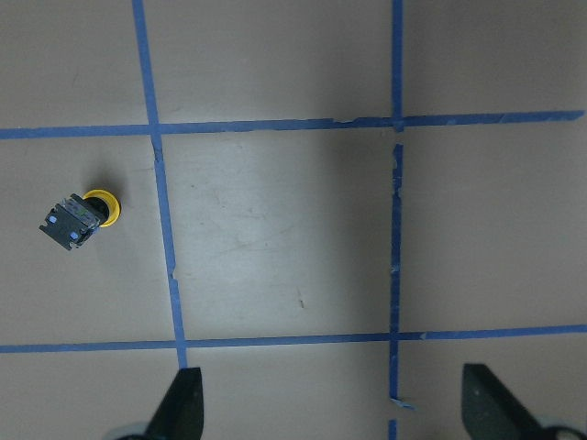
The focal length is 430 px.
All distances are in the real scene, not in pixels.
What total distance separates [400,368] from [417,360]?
22mm

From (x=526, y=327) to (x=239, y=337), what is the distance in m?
0.325

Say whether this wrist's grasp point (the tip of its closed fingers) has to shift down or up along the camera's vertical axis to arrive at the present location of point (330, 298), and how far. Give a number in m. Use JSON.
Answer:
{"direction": "down", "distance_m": 0.027}

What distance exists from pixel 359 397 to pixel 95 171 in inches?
15.18

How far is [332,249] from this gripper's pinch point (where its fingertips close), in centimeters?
29.6

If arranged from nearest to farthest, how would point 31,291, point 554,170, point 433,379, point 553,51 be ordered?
point 553,51, point 554,170, point 31,291, point 433,379

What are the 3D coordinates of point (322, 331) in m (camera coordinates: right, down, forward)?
(0.030, 0.124, 0.480)

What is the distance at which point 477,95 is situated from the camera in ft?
1.358

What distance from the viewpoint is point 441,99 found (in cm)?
41.5

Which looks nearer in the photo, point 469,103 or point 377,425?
point 469,103

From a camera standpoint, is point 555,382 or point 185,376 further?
point 555,382

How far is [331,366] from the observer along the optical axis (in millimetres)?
492

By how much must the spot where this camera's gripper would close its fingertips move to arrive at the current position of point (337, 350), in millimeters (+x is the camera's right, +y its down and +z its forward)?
(34, 90, 326)

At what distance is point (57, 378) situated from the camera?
1.613ft

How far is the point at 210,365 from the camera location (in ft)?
1.605

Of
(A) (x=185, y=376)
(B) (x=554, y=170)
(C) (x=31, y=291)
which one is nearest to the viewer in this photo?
(A) (x=185, y=376)

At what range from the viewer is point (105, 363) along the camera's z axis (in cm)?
48.7

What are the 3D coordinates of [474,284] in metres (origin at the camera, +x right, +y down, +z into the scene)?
(0.196, 0.069, 0.467)

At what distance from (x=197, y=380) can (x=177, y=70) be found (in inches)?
13.41

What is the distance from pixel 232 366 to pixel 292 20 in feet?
1.222

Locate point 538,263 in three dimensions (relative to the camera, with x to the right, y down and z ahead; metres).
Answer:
(0.263, 0.045, 0.461)

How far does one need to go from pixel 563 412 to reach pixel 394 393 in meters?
0.210

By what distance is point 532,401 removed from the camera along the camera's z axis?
50.7 centimetres

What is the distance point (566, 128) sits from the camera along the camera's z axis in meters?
0.423

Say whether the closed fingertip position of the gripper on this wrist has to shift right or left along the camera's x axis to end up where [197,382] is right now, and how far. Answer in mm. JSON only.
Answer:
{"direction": "left", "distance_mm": 44}

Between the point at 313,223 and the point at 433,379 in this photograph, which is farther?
the point at 433,379

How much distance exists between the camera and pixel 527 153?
16.90 inches
